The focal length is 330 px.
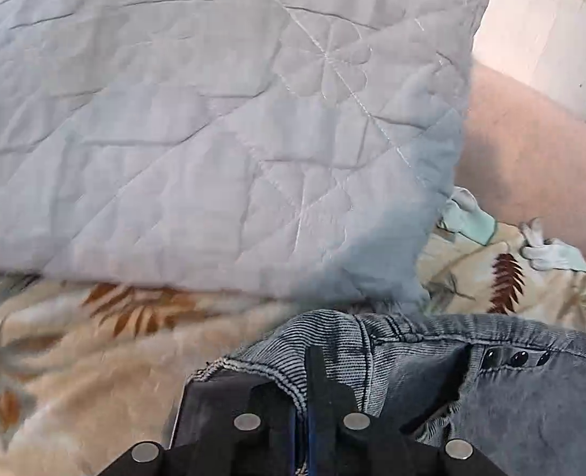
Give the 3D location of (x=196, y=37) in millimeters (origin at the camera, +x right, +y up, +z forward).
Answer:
(-67, 140, 193)

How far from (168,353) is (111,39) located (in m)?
0.240

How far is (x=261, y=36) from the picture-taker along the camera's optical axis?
0.200 meters

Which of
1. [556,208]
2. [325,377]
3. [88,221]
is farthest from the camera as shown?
[556,208]

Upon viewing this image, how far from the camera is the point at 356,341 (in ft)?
0.415

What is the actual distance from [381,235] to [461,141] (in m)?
0.116

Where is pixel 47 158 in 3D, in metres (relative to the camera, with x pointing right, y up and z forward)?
(-0.174, 0.062, 0.185)

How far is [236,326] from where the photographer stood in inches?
10.12

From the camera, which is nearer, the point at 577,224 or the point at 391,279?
the point at 391,279

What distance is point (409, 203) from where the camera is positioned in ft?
0.793

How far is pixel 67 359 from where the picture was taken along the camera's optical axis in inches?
7.94

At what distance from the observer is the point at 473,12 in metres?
0.227

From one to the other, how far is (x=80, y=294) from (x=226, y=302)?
12.7cm

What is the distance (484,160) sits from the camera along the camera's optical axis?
0.418m

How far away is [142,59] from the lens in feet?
0.621

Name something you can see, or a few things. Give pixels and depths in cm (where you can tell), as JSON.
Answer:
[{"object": "grey quilt", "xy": [208, 118], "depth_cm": 20.4}, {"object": "blanket", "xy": [20, 349], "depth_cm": 19.2}, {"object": "jeans", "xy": [558, 402]}]

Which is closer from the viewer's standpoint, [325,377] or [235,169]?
[325,377]

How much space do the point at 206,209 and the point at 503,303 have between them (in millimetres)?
350
